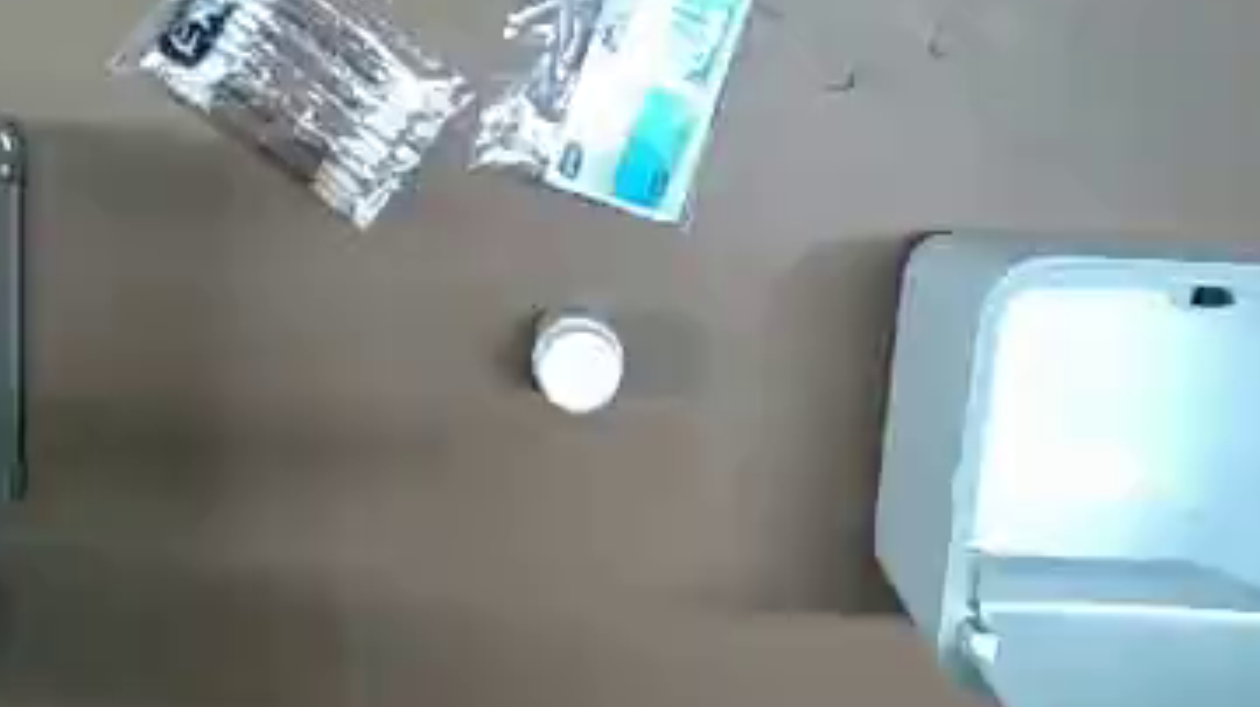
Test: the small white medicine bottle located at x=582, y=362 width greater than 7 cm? No.
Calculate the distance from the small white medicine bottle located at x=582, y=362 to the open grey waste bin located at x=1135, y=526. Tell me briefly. About 24.4 cm, straight-line.
